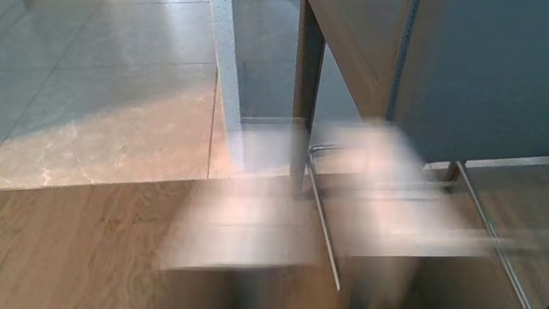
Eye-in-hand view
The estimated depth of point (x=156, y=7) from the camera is 178 centimetres.
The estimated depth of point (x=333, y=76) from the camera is 137 centimetres.
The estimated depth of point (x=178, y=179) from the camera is 100 centimetres.
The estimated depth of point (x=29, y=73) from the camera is 136 centimetres.
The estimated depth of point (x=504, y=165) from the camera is 105 centimetres.
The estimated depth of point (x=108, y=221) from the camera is 90 centimetres.
